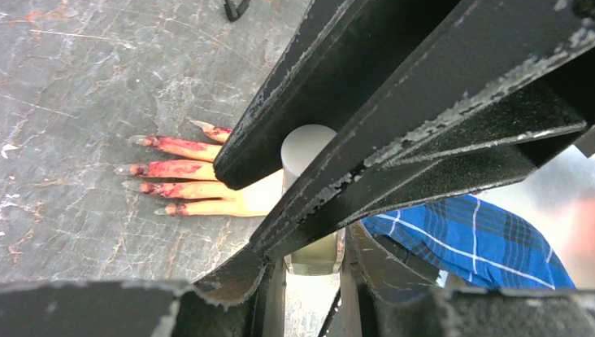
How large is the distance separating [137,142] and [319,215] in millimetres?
308

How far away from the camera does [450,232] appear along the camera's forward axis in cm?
41.2

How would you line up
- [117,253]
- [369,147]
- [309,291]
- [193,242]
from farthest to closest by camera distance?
1. [309,291]
2. [193,242]
3. [117,253]
4. [369,147]

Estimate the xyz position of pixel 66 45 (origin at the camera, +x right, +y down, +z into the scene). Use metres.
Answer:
(-0.222, -0.119, 0.352)

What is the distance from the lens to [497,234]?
428 millimetres

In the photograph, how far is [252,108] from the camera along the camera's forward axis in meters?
0.081

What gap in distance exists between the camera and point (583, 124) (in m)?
0.072

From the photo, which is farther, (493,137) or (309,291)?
(309,291)

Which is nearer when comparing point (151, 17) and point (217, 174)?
point (217, 174)

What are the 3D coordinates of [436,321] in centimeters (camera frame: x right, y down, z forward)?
(1.5, 1.7, 3.7)

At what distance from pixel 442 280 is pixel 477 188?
39.1 cm

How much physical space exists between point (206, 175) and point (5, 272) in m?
0.167

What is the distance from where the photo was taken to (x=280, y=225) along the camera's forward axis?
3.18 inches

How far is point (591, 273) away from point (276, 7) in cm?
67.8

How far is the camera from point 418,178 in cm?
9.0

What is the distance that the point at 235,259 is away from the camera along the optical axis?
9.3cm

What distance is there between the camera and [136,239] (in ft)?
1.066
